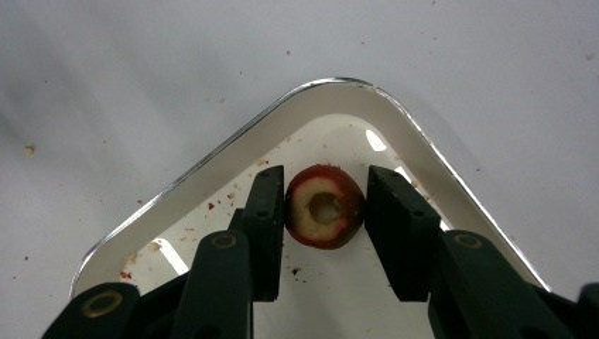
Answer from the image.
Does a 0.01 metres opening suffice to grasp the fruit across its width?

No

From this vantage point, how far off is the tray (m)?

Roughly 0.121 metres

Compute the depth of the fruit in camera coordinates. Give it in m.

Roughly 0.085 metres

